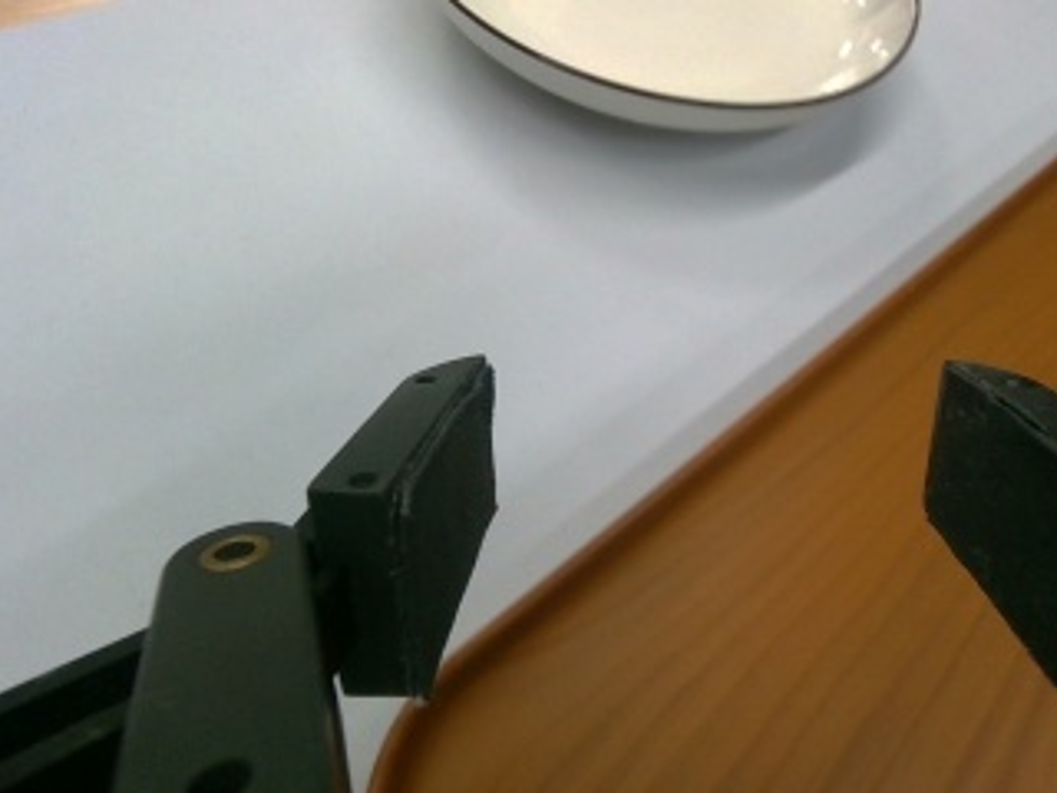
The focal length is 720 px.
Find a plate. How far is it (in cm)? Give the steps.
Position in the image: (682, 64)
Edges: (510, 66), (890, 66)
Apparent size = 890 - 510 = 380 px
Physical size ≈ 12.2 cm
Distance = focal length * physical size / apparent size = 720 * 12.2 / 380 = 23.1 cm
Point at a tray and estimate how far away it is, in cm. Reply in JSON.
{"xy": [764, 649], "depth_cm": 15.5}
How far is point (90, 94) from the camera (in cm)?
20.5
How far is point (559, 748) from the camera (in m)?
0.139
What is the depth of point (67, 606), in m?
0.139
